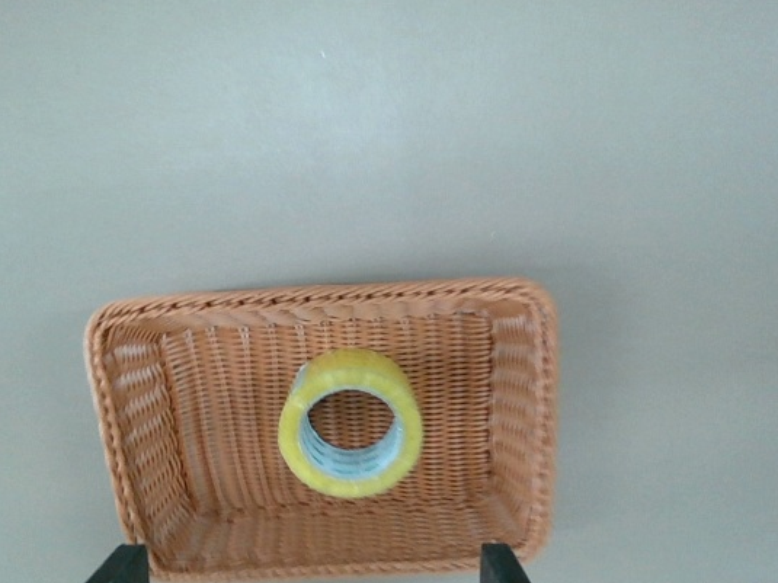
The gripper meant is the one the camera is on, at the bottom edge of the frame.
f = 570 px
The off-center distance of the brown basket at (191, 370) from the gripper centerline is 12.4 cm to the left.
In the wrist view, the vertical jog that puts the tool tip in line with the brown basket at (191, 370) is 1.3 cm up.
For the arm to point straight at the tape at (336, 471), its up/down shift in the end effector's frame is 6.4 cm down.
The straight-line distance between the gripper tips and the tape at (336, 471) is 28.5 cm.
